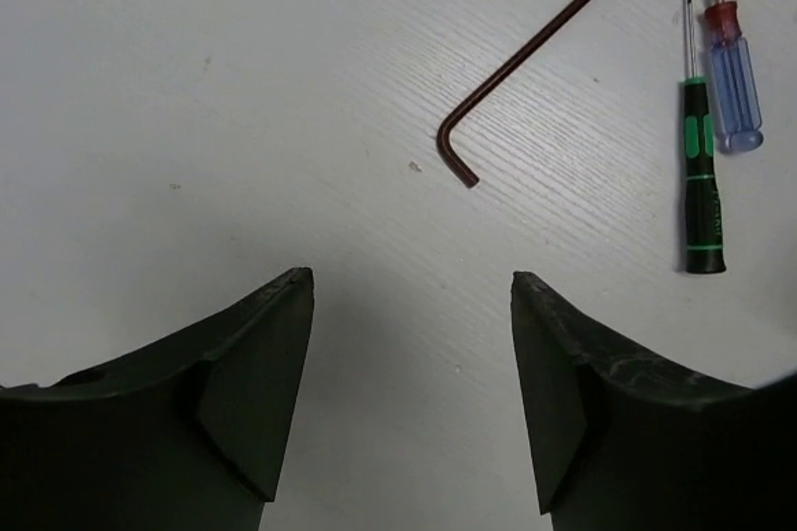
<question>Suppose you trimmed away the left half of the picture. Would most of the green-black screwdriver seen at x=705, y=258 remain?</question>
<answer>yes</answer>
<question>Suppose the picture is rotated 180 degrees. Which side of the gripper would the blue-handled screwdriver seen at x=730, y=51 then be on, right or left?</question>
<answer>left</answer>
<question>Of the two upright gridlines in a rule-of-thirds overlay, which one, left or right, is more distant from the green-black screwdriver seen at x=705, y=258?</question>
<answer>left</answer>
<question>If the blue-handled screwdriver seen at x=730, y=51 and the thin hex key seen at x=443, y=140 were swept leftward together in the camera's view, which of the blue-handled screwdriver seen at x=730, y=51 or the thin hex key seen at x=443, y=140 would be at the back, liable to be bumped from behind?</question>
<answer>the blue-handled screwdriver</answer>
